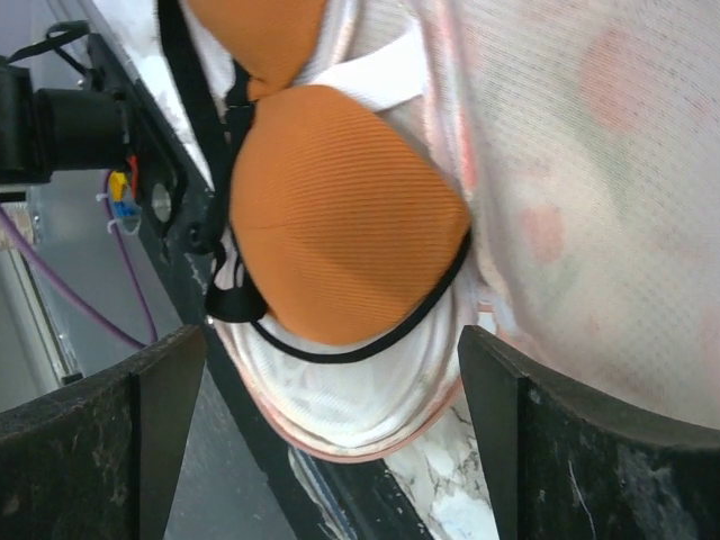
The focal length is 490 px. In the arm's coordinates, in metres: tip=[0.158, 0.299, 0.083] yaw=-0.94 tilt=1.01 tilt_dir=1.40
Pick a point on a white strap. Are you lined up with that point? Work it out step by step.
White strap: pixel (381, 79)
Where the gripper would land if lowered vertically: (421, 305)
Gap right in the picture ≈ -0.029 m
Gap up in the picture ≈ 0.082 m
Picture right, in the arm's axes = (cos(yaw), sin(yaw)) = (cos(-0.94), sin(-0.94)) = (0.590, -0.808)
Picture up, in the arm's axes = (-sin(yaw), cos(yaw)) = (0.808, 0.590)
Move = gap right × picture right + gap up × picture up = -0.029 × (0.590, -0.808) + 0.082 × (0.808, 0.590) = (0.049, 0.072) m
New position = tip + move = (0.158, 0.299) + (0.049, 0.072) = (0.207, 0.371) m
Distance to move = √(0.049² + 0.072²) = 0.087 m
Lined up (within 0.02 m)? 0.087 ≥ 0.02, so no
